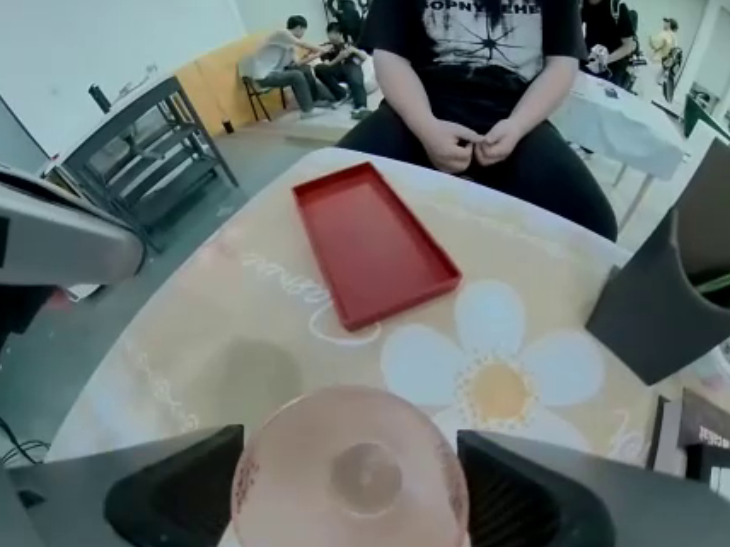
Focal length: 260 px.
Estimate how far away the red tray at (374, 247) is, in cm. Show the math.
True size ≈ 10.6 cm
Edge pixels: (316, 263), (416, 221)
Size in pixels = sqrt((416 - 316)^2 + (263 - 221)^2) = 108 px
Depth = focal length * true size / size in pixels = 260 * 10.6 / 108 = 25.5 cm
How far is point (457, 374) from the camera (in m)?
0.173
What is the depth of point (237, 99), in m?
2.189
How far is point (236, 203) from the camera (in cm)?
143.6
